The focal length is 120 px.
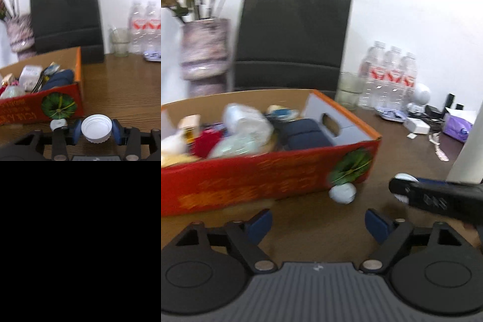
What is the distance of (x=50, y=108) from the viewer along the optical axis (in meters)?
0.19

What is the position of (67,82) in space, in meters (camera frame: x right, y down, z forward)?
(-0.030, 0.003, 0.267)

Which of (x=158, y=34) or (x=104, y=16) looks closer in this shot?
(x=158, y=34)

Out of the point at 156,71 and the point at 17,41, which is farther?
the point at 17,41

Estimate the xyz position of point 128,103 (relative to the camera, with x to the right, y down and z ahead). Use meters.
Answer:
(0.093, 0.044, 0.220)

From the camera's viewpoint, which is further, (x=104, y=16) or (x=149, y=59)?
(x=104, y=16)

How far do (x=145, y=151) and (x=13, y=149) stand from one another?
0.462 feet

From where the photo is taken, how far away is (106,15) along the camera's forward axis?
44.6cm

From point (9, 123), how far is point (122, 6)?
0.53 m

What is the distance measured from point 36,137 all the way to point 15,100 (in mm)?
130

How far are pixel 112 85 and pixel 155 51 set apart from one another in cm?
29.8

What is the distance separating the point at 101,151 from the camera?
14.6cm

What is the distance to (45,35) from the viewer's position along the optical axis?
1.402 feet

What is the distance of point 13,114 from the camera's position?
0.20 m

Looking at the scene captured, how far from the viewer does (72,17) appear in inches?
14.76

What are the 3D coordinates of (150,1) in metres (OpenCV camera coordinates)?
(0.261, -0.328, 0.355)

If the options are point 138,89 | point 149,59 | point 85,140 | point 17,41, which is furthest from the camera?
point 17,41

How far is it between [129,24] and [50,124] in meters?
0.45

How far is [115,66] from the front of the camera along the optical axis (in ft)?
1.26

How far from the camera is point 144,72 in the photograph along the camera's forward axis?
318 millimetres

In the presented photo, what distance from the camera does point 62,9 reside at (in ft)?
1.22

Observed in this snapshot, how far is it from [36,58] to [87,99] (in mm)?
241

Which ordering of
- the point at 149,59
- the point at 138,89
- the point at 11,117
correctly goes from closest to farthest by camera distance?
1. the point at 11,117
2. the point at 138,89
3. the point at 149,59
